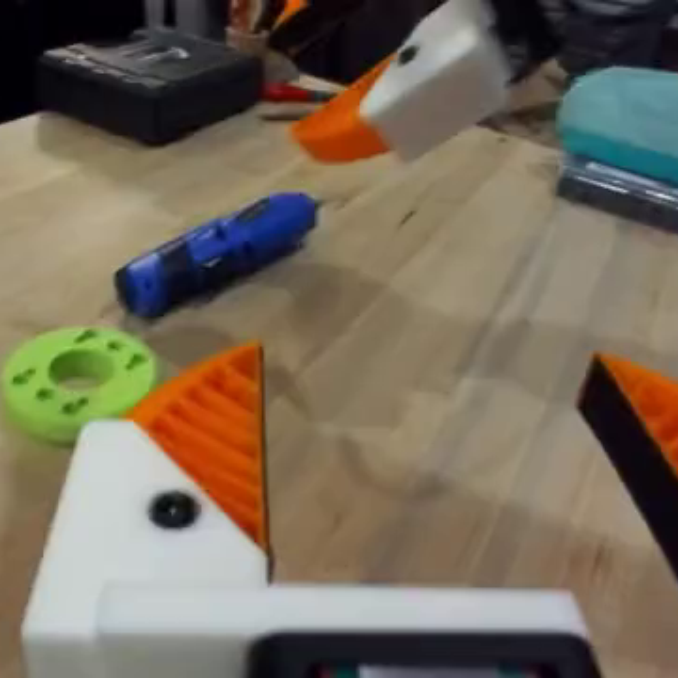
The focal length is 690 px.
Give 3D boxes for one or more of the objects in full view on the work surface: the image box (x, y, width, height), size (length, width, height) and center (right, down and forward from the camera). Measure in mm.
- green plastic ring: [0, 328, 158, 115]; [84, 77, 21]; [-152, 29, 385] mm

